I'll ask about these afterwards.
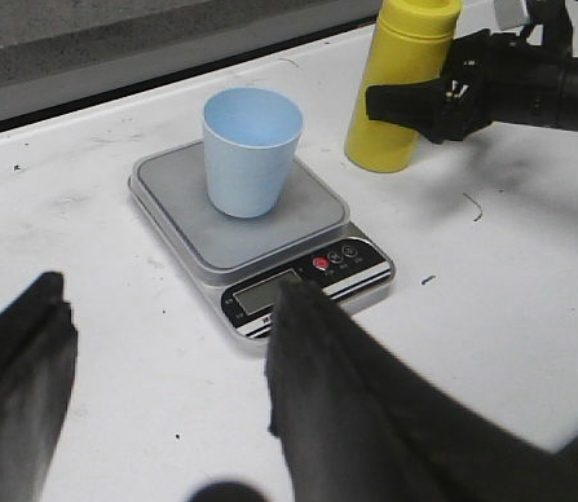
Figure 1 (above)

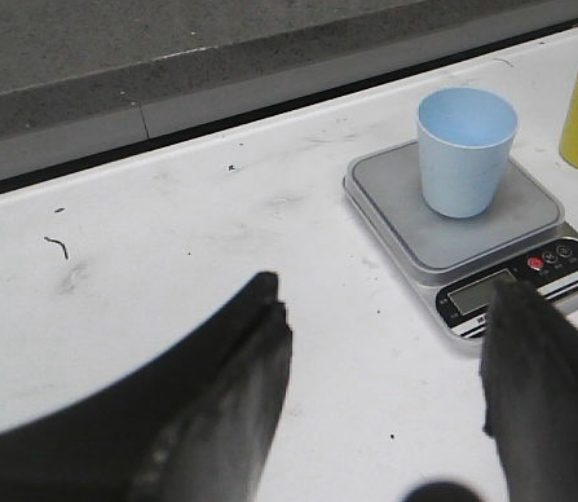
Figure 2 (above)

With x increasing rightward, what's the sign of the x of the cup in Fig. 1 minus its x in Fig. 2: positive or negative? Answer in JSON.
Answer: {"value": "negative"}
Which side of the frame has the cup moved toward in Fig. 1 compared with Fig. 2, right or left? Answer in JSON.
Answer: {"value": "left"}
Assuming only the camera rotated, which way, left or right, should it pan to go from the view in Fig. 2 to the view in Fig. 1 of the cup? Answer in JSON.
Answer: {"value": "right"}
